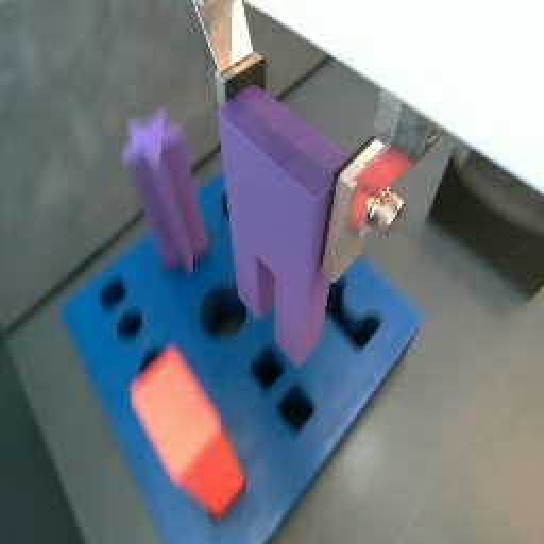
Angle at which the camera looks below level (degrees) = 55 deg
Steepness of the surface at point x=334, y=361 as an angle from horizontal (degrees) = 1 deg
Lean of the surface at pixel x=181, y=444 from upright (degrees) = 88 deg
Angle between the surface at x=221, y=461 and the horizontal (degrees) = 89 deg
